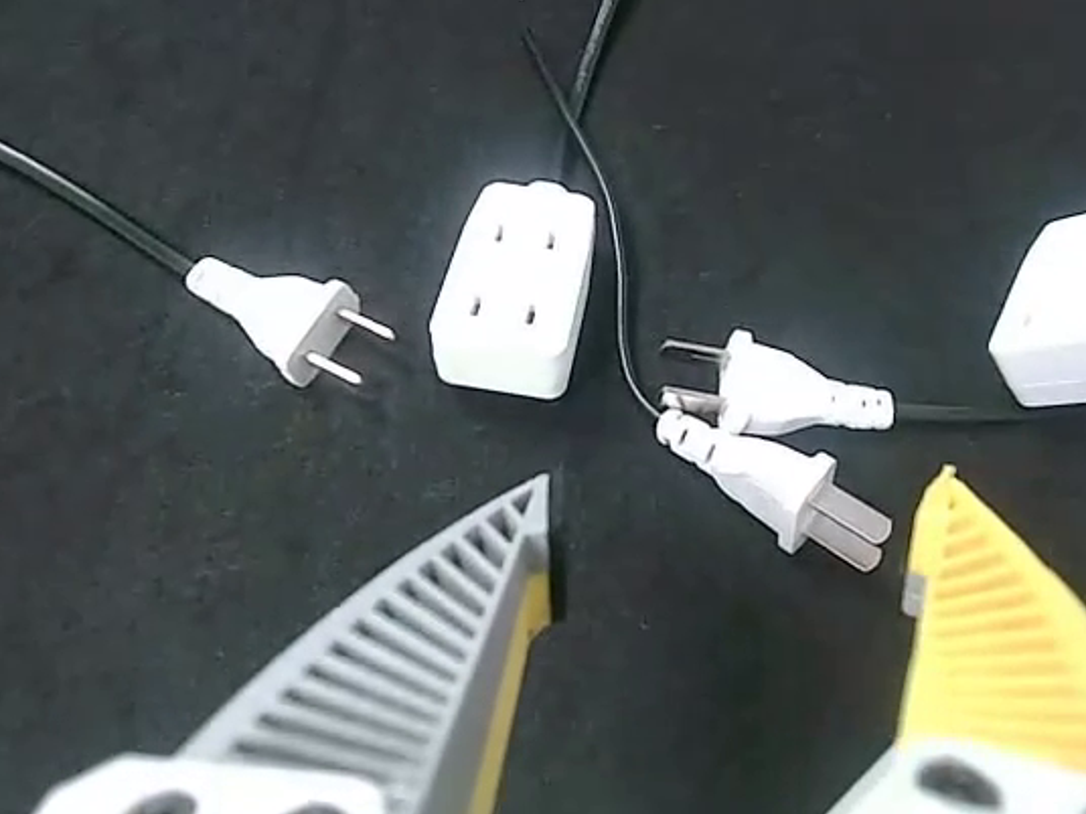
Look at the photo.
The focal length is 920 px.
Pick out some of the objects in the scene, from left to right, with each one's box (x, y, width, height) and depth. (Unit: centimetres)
- white electrical plug: [184, 257, 211, 130], 20.3 cm
- white plastic adapter: [430, 180, 166, 219], 19.5 cm
- white electrical plug: [656, 409, 235, 162], 18.1 cm
- white electrical plug: [661, 330, 235, 107], 20.0 cm

